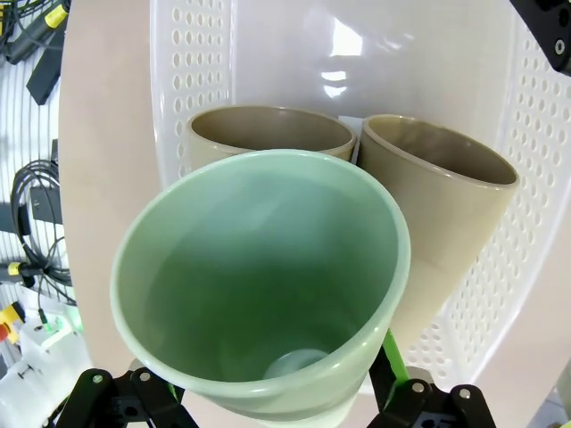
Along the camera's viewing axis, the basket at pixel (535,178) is 13.7 centimeters out.
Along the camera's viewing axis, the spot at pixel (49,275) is 50.6 centimeters out.
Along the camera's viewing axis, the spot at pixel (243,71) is 22.0 centimeters out.
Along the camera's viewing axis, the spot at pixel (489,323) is 17.4 centimeters out.
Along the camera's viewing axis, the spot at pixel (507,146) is 18.7 centimeters out.
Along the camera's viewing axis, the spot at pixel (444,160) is 17.0 centimeters out.
